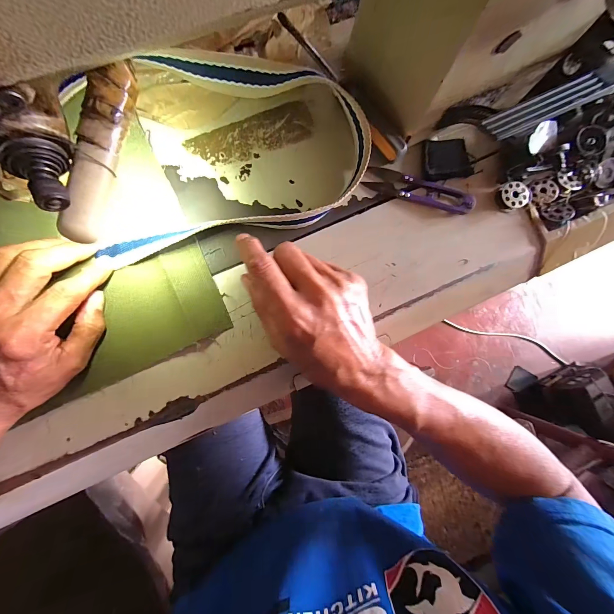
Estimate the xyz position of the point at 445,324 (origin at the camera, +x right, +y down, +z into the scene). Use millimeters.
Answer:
(505, 64, 1057)

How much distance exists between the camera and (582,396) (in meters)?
0.917

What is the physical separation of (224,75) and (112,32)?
18.8 centimetres

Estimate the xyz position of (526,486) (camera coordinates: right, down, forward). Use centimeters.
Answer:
(18.4, 15.0, 24.1)

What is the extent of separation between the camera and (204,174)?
258mm

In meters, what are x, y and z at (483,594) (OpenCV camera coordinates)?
(0.130, 0.212, 0.213)

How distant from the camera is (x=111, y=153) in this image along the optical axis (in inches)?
5.82

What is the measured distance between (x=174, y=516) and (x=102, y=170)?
15.50 inches

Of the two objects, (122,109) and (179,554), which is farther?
(179,554)

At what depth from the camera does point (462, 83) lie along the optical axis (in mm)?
207

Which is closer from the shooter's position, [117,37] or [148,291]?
[117,37]

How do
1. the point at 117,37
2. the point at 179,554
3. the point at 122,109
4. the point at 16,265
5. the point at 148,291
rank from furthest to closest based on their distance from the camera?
the point at 179,554, the point at 148,291, the point at 16,265, the point at 122,109, the point at 117,37

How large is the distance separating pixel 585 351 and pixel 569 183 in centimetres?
116.7

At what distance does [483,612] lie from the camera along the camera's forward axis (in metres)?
0.201

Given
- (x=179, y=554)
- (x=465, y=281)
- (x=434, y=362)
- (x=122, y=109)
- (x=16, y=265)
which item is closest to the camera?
(x=122, y=109)

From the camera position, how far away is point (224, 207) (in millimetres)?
257

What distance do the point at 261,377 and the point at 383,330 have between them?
12.3cm

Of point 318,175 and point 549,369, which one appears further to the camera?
point 549,369

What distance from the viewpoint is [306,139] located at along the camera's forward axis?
0.879ft

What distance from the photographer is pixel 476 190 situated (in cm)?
27.1

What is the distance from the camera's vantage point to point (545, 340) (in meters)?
1.107

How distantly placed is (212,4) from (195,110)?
0.183 m

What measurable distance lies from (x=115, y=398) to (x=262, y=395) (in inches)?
4.72
